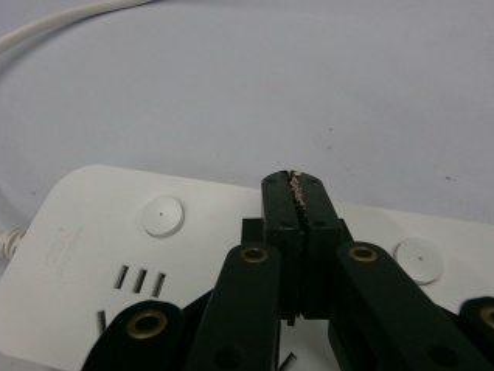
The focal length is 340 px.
the round switch button real width	15 mm
the round switch button camera range	114 mm
